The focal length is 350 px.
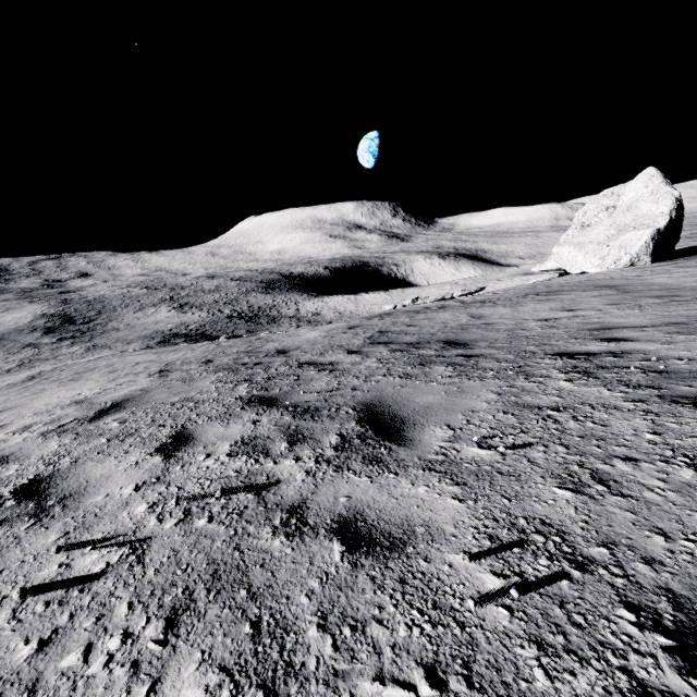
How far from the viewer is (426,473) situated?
2156 mm

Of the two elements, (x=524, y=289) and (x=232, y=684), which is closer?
(x=232, y=684)

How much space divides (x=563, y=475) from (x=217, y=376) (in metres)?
5.76

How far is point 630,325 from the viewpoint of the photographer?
19.6 ft

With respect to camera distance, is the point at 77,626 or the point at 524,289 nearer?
the point at 77,626

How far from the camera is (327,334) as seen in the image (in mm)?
10992

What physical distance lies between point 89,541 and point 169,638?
40.8 inches

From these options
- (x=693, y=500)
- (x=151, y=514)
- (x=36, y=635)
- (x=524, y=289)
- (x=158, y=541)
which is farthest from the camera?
(x=524, y=289)

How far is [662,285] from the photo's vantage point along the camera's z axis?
10.5m

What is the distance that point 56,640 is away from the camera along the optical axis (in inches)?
54.2

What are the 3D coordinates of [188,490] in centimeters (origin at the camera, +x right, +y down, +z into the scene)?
(-109, 97, 238)

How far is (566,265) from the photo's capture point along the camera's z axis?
21.8m

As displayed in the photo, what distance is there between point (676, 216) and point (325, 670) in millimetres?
28375

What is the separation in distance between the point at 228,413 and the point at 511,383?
3.11 m

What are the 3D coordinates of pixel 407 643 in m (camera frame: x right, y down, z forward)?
(0.20, 0.99, 1.17)

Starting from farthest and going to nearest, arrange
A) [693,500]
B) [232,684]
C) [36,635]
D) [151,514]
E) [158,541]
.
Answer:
[151,514], [158,541], [693,500], [36,635], [232,684]

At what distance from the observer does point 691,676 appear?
0.97m

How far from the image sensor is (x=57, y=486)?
2.76 m

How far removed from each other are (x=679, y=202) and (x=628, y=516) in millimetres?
27350

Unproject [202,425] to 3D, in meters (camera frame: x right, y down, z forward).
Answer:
(-1.55, 0.81, 3.69)

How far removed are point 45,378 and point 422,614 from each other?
633 inches

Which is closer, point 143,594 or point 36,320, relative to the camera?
point 143,594

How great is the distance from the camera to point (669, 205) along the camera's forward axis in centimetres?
2002
